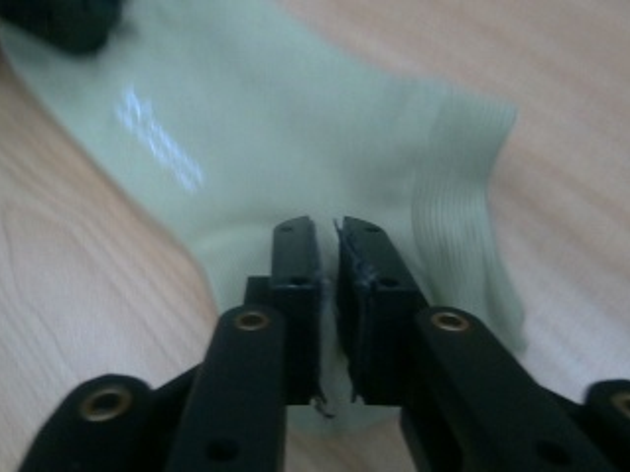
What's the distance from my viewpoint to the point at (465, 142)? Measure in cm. Somewhere near 9.2 centimetres.
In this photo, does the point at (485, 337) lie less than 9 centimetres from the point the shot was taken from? Yes.
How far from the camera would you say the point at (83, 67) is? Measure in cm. Close to 13.1 centimetres.
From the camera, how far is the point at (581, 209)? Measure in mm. 130 millimetres.
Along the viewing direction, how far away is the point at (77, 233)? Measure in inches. Roughly 4.9 inches.
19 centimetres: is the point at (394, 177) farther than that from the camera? No.
